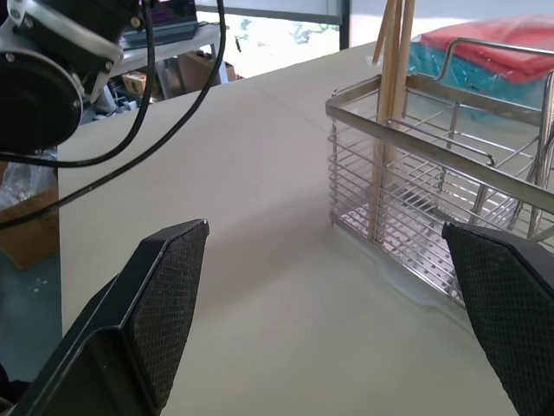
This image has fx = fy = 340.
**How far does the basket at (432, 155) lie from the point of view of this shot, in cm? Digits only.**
20.8

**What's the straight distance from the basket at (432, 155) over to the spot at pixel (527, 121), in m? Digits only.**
0.079

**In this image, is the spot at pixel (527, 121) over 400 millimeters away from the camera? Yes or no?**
no

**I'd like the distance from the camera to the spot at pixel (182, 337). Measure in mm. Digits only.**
79

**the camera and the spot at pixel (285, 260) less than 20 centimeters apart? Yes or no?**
no

